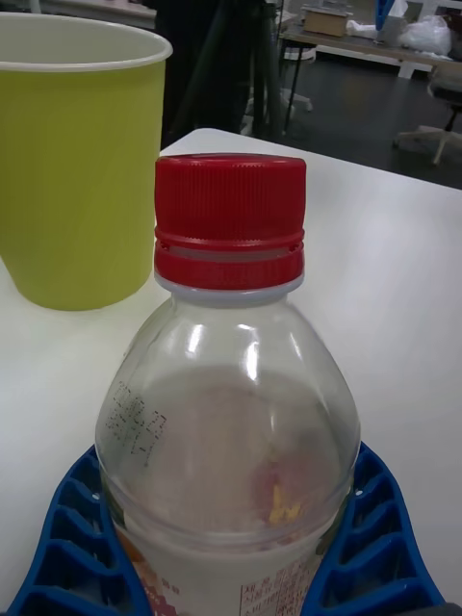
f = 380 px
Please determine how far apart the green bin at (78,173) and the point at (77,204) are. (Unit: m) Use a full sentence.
The actual distance between the green bin at (78,173) and the point at (77,204) is close to 0.028 m.

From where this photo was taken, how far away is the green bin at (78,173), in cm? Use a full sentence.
Measured from the camera, the green bin at (78,173) is 29.4 cm away.

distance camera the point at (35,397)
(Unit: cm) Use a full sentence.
In camera coordinates, the point at (35,397) has a depth of 31.9 cm.

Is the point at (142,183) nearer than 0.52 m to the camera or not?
Yes.

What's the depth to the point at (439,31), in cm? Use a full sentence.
In camera coordinates, the point at (439,31) has a depth of 209.8 cm.

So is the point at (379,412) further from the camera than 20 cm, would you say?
Yes.

